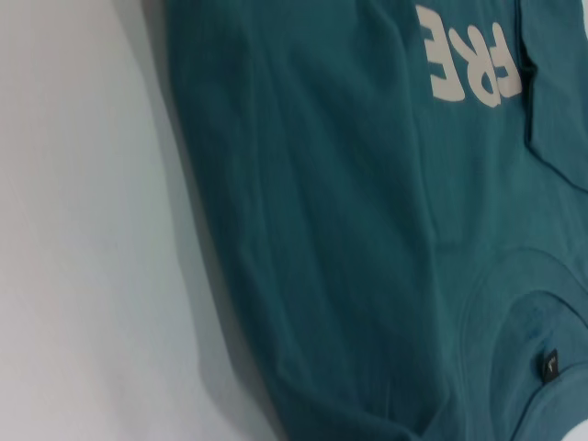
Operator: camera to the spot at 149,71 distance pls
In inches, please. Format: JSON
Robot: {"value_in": 7.3}
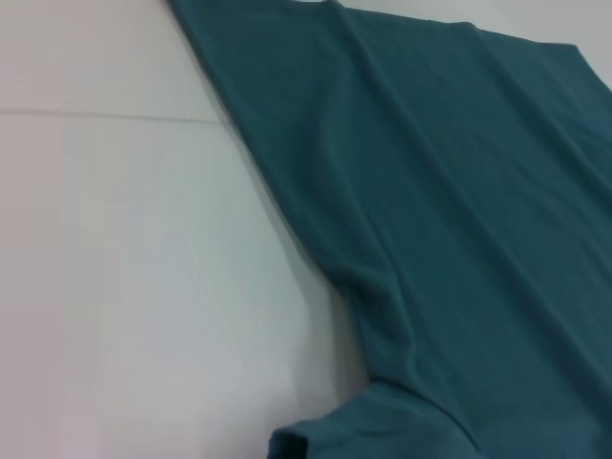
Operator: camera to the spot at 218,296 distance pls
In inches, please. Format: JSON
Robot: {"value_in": 12.6}
